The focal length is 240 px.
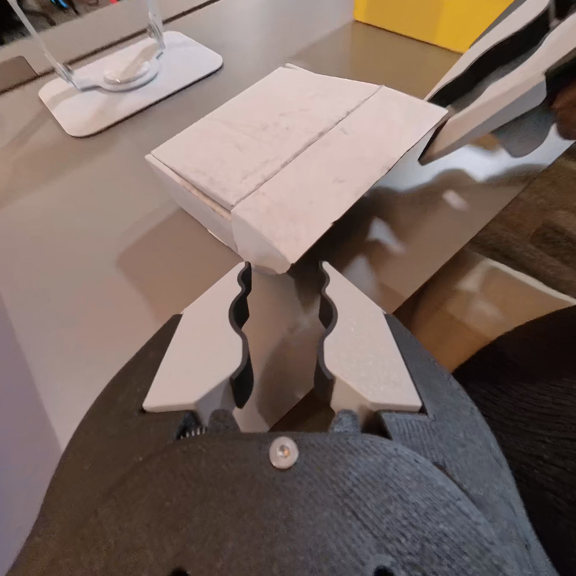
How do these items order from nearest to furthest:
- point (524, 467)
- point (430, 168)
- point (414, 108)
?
point (524, 467) → point (414, 108) → point (430, 168)

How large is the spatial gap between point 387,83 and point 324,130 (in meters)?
0.20

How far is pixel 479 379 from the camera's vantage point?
7.23 inches

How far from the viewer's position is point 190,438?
0.171 ft

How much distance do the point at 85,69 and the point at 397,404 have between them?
0.55 metres

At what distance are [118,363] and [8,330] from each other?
0.10 metres

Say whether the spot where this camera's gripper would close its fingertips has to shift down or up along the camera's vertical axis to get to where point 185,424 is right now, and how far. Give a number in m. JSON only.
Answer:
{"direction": "down", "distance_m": 0.048}

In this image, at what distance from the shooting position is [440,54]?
0.985 feet

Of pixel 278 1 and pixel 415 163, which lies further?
pixel 278 1

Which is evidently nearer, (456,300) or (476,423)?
(476,423)

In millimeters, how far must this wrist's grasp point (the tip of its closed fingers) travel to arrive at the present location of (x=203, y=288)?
78

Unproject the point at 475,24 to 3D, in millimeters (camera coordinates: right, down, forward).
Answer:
(209, -294, 270)

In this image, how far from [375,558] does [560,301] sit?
33.9 cm

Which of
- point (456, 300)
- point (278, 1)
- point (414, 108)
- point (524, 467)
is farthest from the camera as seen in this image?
point (278, 1)

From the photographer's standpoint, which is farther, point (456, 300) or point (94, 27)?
point (94, 27)

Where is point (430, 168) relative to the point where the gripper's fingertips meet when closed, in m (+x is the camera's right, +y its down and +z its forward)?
(0.133, -0.097, 0.072)

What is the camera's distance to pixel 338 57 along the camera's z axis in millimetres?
319

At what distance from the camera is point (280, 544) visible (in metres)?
0.04

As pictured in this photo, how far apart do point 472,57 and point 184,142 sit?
0.21m

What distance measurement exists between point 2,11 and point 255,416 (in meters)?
2.48

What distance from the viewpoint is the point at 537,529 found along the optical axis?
0.376ft

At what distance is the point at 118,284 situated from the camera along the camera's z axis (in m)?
0.20

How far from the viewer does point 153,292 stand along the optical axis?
0.19 m

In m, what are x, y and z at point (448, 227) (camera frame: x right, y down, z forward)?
(0.131, -0.049, 0.197)

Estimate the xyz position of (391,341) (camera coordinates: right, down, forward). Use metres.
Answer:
(0.035, 0.018, 0.082)

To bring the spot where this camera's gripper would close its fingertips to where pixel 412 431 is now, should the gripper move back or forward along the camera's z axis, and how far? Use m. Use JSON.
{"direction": "back", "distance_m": 0.095}

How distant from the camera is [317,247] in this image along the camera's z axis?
0.20 meters
